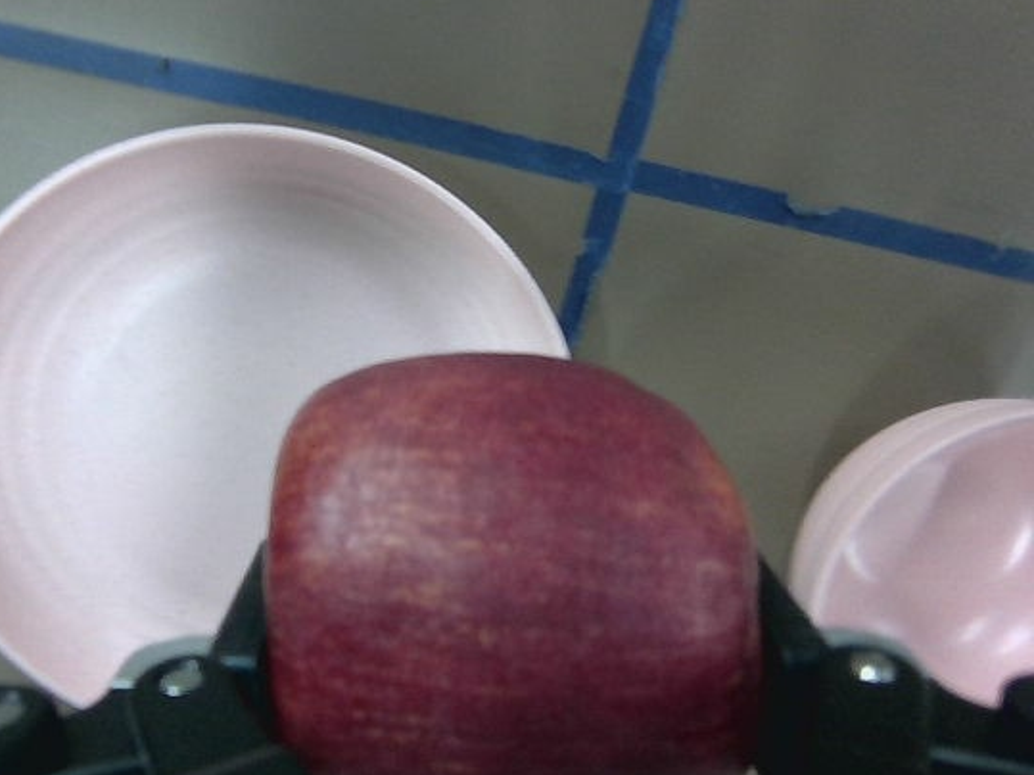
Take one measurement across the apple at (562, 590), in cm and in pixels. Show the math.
True size ≈ 6.4 cm
Edges: (265, 590), (754, 590)
Size in the image = 754 - 265 = 489 px
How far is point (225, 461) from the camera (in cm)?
28.9
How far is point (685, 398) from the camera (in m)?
0.295
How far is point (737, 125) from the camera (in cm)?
27.1
